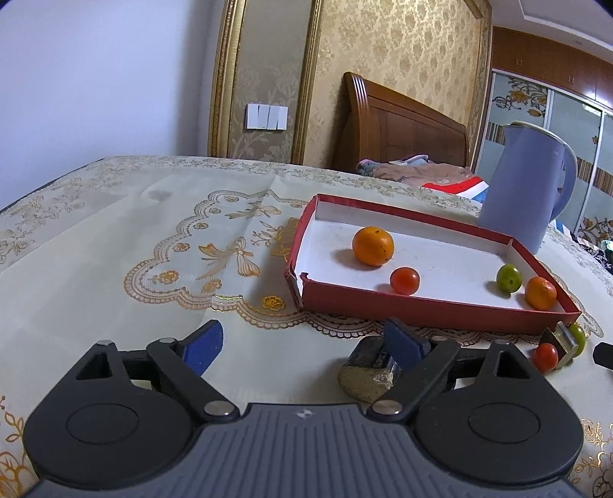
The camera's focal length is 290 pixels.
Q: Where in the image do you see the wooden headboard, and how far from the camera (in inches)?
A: x=399, y=126, 55 inches
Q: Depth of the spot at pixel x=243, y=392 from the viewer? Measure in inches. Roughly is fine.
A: 6
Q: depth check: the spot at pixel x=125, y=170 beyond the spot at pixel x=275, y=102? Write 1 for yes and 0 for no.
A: 0
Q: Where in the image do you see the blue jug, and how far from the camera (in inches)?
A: x=523, y=184, 15 inches
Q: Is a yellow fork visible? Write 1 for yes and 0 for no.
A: 0
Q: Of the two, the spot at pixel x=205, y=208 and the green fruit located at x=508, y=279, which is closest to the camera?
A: green fruit located at x=508, y=279
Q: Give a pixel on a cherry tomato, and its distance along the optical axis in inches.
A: x=404, y=280, 10 inches
